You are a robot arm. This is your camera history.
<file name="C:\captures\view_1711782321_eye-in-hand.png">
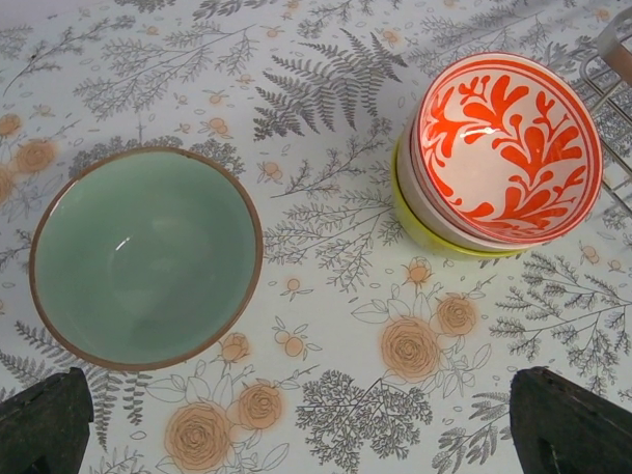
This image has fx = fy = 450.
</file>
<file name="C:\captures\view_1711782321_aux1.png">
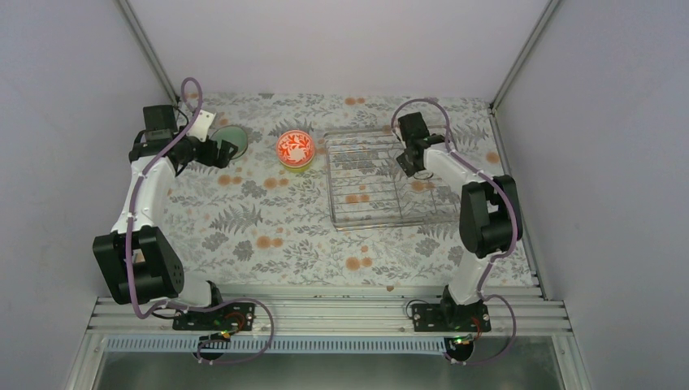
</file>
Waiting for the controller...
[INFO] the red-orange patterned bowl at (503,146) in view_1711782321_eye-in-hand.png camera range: 30.8 centimeters
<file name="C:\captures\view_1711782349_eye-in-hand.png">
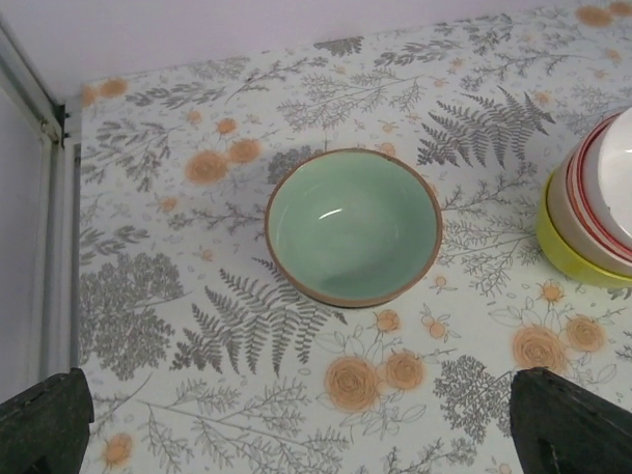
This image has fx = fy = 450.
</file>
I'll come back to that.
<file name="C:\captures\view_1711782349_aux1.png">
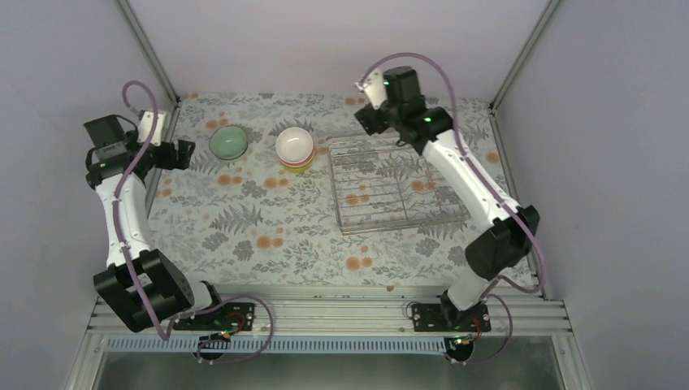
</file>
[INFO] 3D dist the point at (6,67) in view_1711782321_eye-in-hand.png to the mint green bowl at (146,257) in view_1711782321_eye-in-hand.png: 23.8 centimeters
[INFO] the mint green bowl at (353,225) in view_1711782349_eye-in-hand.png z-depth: 35.2 centimeters
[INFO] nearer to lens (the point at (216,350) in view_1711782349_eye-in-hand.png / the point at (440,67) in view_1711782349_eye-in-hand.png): The point at (216,350) in view_1711782349_eye-in-hand.png
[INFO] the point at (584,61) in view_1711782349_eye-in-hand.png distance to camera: 51.3 centimeters
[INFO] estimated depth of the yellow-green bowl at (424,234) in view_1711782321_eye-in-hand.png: 28.8 centimeters
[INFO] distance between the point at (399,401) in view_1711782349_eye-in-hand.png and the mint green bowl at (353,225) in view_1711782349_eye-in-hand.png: 13.4 centimeters
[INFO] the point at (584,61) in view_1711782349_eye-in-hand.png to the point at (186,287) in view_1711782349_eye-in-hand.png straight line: 49.3 centimeters
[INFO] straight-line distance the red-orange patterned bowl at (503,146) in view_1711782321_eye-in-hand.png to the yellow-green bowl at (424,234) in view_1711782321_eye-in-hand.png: 8.5 centimeters
